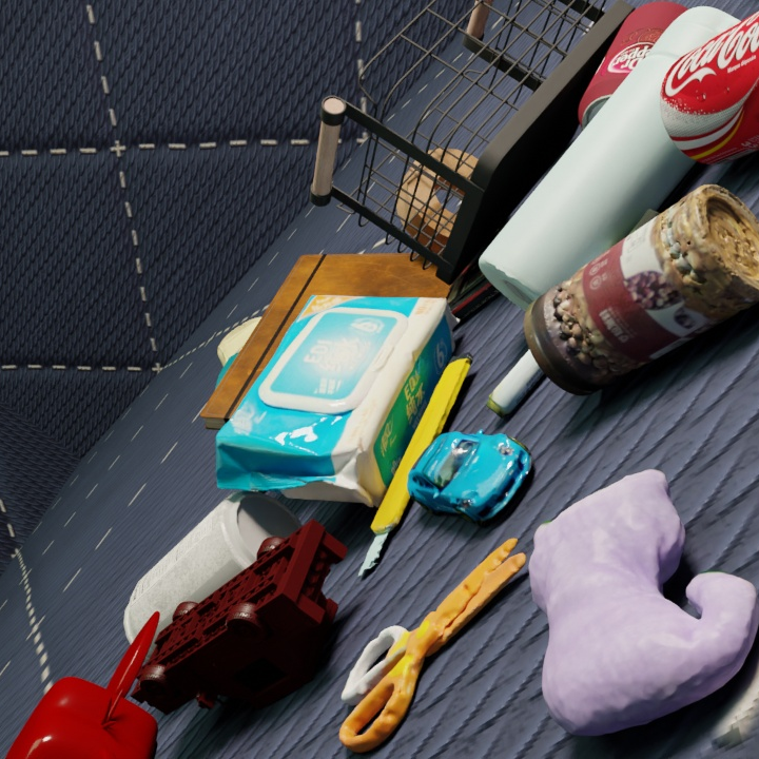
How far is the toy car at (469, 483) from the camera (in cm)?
52.4
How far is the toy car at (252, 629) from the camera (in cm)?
57.7
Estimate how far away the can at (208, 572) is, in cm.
67.8
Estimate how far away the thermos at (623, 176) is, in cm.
58.4
